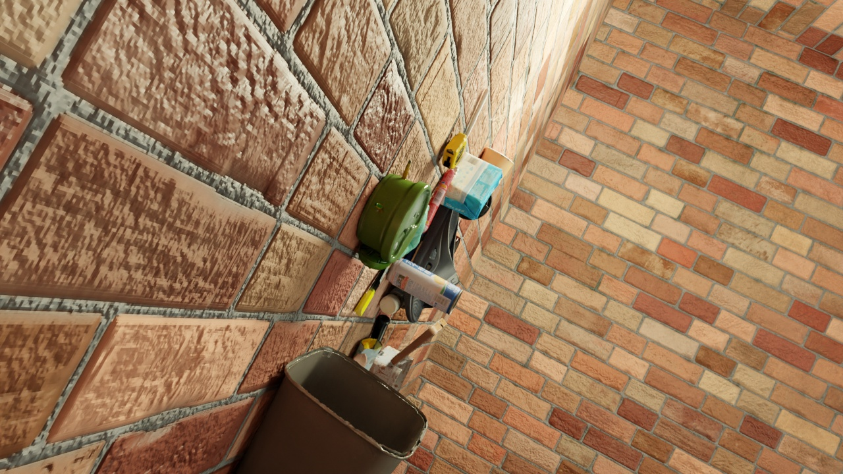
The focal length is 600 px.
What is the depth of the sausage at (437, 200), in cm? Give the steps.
Opposite edges: (452, 168), (423, 232)
True span across the view: about 13.0 cm
Span in the image = sqrt((452 - 423)^2 + (232 - 168)^2) = 70 px
Distance from the camera = focal length * true span / span in the image = 600 * 13.0 / 70 = 111.4 cm
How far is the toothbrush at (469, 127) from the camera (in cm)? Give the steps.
Opposite edges: (486, 90), (449, 168)
True span across the view: about 16.3 cm
Span in the image = sqrt((486 - 449)^2 + (168 - 90)^2) = 86 px
Distance from the camera = focal length * true span / span in the image = 600 * 16.3 / 86 = 113.7 cm
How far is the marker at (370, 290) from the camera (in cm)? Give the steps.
Opposite edges: (385, 268), (356, 315)
True span across the view: about 9.1 cm
Span in the image = sqrt((385 - 356)^2 + (315 - 268)^2) = 55 px
Distance from the camera = focal length * true span / span in the image = 600 * 9.1 / 55 = 99.3 cm
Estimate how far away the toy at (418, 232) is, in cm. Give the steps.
Opposite edges: (428, 207), (403, 257)
True span across the view: about 9.9 cm
Span in the image = sqrt((428 - 403)^2 + (257 - 207)^2) = 56 px
Distance from the camera = focal length * true span / span in the image = 600 * 9.9 / 56 = 106.1 cm
